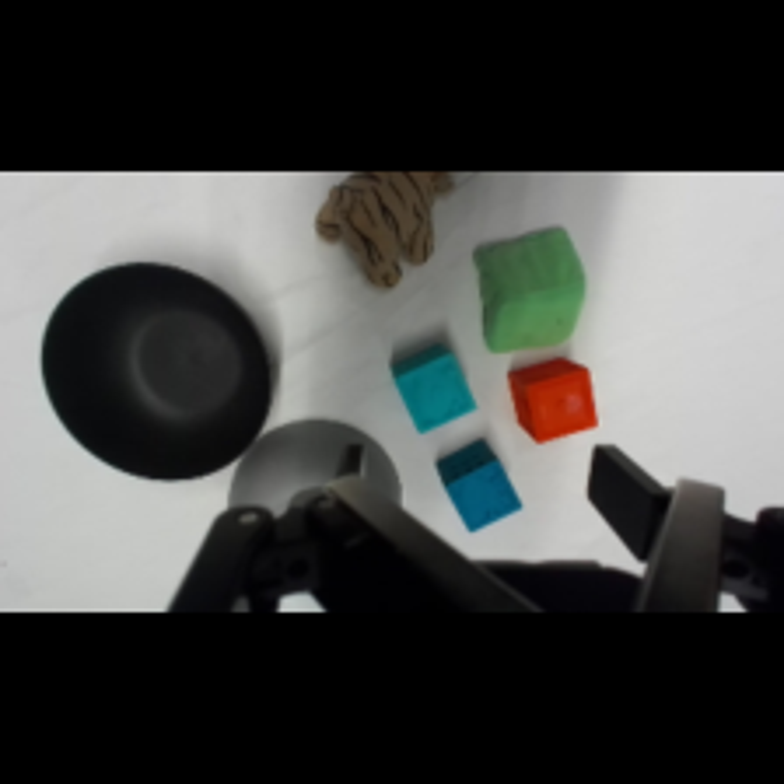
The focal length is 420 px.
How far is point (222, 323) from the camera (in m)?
0.384
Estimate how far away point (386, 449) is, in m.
0.428
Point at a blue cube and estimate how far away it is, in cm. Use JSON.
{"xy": [435, 386], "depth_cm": 36.6}
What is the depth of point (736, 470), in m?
0.461
